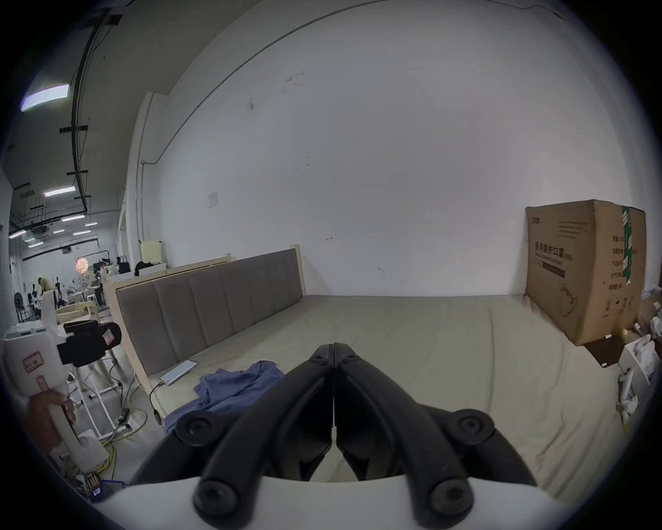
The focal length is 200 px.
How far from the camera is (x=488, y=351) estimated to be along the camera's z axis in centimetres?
46.3

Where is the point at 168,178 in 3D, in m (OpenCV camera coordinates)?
(-2.992, -1.602, 2.550)

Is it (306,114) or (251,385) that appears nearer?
(251,385)

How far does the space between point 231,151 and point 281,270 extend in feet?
4.639

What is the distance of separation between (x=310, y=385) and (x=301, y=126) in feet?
5.246

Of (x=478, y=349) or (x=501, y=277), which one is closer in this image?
(x=478, y=349)

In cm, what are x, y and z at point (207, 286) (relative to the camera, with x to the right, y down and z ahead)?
(-55.8, 9.4, 76.7)

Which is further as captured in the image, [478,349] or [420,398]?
[478,349]

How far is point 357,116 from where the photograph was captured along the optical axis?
1.033 metres

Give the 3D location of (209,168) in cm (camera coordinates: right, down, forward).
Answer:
(-140.4, -112.1, 181.3)

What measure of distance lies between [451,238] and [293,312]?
993 mm

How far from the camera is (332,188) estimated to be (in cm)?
121.7

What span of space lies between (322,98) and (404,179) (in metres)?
0.890

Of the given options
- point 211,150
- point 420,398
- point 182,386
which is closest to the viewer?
point 420,398

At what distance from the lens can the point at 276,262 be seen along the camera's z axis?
3.918 ft

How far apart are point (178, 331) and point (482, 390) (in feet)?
3.463

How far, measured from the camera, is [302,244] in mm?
1407

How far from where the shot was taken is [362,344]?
0.686 m

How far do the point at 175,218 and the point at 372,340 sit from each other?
336.9 cm

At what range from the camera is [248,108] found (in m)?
1.427

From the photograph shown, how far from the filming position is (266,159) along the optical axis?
141.8 centimetres

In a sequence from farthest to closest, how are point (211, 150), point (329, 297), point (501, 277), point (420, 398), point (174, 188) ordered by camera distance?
point (174, 188), point (211, 150), point (329, 297), point (501, 277), point (420, 398)

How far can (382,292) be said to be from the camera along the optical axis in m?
1.200
